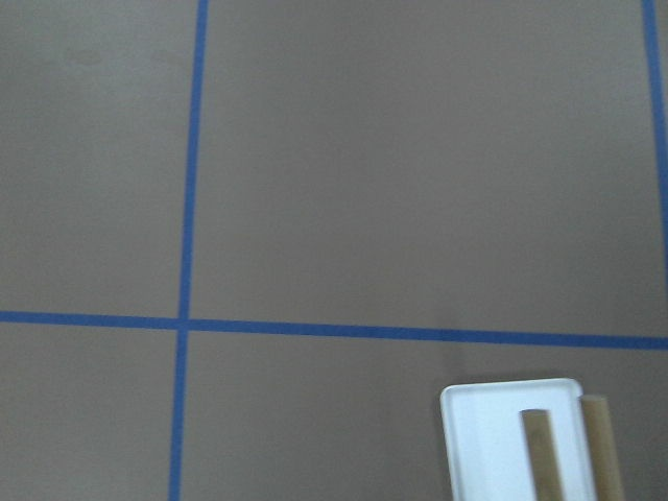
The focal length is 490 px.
Now find how far the surface at (145, 382) is from the surface at (481, 344). I need it in meters.
0.286
At what distance from the camera does the surface at (145, 382) appear, in meters?
0.419
Tell me if the surface at (481, 344) is beyond 0.6 m from the camera.
no
Calculate the distance from the surface at (522, 243) to the surface at (305, 470). I need it in meters.
0.257
